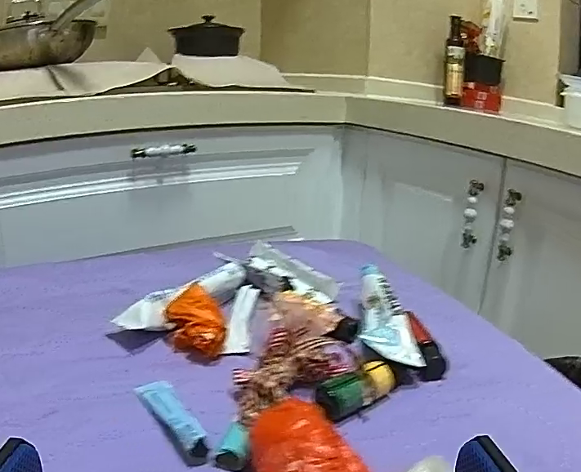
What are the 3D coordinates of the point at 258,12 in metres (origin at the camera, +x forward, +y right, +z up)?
(1.519, -0.090, 0.725)

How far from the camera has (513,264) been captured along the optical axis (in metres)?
0.793

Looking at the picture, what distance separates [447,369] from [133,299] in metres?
0.283

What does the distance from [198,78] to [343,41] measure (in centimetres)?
47.8

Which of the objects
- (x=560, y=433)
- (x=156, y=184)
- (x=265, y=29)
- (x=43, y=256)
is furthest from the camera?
(x=265, y=29)

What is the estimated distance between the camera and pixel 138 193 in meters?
0.877

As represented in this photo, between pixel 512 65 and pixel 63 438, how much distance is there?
143.4 cm

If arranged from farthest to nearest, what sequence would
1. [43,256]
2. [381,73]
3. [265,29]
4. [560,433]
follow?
[265,29] > [381,73] > [43,256] > [560,433]

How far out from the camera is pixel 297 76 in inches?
55.25

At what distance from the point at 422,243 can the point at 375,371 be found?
676 millimetres

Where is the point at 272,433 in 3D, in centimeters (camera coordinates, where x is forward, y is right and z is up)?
(23.0, -0.8, -9.5)

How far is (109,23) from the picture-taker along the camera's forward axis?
127.2 centimetres

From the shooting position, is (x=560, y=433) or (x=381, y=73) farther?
(x=381, y=73)

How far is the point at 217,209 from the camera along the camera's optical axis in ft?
3.204

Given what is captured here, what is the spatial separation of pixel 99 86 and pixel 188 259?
468mm

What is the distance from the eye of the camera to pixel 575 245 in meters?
0.690

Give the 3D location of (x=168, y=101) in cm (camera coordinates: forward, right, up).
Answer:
(84.8, -20.8, 23.9)

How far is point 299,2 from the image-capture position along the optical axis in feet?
4.430

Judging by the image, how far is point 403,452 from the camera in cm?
27.0

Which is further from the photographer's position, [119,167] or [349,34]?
[349,34]

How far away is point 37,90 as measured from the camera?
0.834 metres

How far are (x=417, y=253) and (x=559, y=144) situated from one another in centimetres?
38.5

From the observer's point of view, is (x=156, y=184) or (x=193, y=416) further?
(x=156, y=184)
